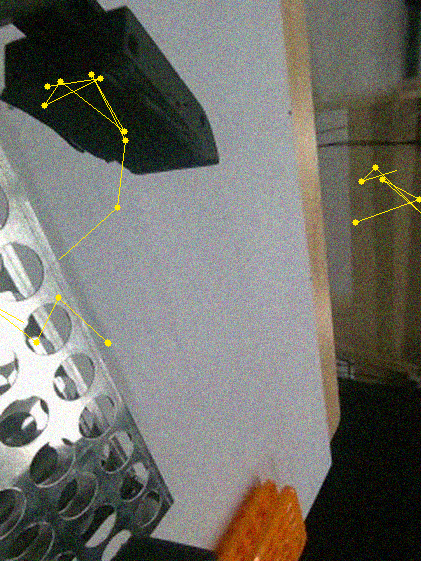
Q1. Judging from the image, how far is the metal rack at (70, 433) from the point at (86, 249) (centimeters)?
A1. 11.8 cm.

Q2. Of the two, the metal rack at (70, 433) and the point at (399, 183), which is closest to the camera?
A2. The metal rack at (70, 433).

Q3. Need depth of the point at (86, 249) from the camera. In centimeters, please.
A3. 23.1 cm.

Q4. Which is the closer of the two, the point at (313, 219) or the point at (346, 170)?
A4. The point at (313, 219).

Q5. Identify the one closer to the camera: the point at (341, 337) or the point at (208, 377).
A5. The point at (208, 377).

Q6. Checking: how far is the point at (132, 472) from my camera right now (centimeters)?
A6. 17.4 cm.

